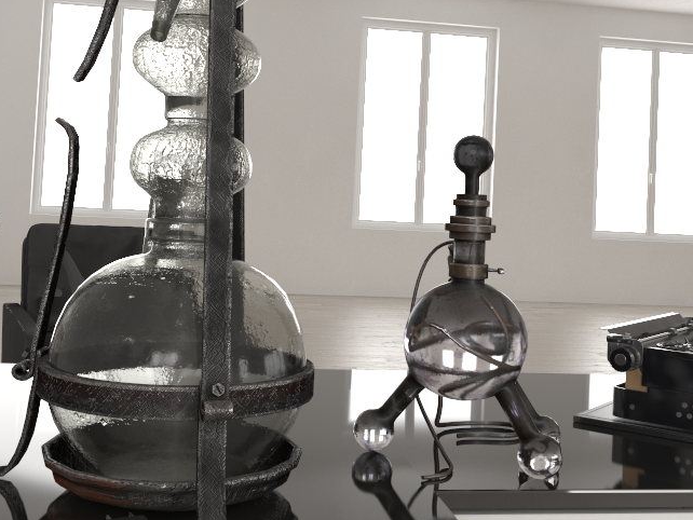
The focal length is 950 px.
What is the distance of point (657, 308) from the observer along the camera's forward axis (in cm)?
1206

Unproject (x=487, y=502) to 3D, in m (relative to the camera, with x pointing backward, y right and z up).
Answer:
(-0.84, 0.12, -0.21)

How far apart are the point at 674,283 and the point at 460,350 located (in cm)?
1232

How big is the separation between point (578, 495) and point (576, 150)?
11732mm

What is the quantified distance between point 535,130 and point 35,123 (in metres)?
6.13

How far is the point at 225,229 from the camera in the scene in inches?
27.7

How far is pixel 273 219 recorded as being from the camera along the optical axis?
11.6 meters

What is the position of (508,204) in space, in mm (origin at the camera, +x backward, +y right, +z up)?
(-12040, 2055, 705)

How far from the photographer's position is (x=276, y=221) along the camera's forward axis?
38.0 feet

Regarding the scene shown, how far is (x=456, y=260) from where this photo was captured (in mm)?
917

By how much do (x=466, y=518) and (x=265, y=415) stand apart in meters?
0.22

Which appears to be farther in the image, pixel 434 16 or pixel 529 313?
pixel 434 16

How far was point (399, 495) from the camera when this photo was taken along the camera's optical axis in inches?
32.1

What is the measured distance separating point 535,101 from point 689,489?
37.9 ft

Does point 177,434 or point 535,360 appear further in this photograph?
point 535,360

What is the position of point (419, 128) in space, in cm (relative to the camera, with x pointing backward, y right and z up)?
(-1194, 92, 165)

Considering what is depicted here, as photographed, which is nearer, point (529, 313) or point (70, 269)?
point (70, 269)

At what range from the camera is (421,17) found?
1170 cm

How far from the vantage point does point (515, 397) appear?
0.89 m

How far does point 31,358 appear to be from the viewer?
0.79 m

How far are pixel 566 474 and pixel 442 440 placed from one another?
147mm

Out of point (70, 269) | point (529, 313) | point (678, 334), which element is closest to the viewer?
point (678, 334)

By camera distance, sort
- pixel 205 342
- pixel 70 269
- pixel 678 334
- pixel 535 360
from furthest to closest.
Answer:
pixel 535 360, pixel 70 269, pixel 678 334, pixel 205 342
